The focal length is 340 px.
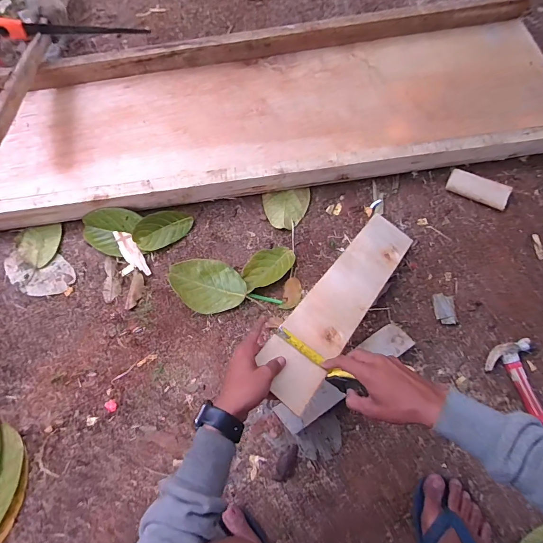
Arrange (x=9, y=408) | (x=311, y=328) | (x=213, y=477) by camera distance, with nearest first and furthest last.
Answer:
1. (x=213, y=477)
2. (x=311, y=328)
3. (x=9, y=408)

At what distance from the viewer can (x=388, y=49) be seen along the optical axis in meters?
0.998

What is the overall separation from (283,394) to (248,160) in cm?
59.2

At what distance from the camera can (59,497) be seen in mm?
615

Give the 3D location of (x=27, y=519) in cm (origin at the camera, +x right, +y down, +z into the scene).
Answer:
(-42.7, 43.4, 60.3)

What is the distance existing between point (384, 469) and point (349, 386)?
21.6 centimetres

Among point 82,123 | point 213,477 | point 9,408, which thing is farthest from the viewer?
point 82,123

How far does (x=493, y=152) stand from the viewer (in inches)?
31.26

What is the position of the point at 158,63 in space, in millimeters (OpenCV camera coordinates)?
(-319, -587, 974)

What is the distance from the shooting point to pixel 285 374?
0.518 m

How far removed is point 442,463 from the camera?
605 millimetres

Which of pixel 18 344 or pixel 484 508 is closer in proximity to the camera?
pixel 484 508

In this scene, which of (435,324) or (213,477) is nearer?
(213,477)

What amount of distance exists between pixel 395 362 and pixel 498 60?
0.992 meters

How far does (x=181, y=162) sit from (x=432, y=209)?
622mm

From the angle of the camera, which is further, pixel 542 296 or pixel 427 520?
pixel 542 296

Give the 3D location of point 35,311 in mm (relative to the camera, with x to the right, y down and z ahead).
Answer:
(-513, 87, 750)

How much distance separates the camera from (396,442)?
625 millimetres

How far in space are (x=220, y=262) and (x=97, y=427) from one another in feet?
1.314

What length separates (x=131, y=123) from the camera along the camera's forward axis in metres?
0.923

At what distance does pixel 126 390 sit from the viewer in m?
0.684

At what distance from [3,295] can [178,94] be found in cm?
66.3

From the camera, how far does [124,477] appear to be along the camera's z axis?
24.48 inches
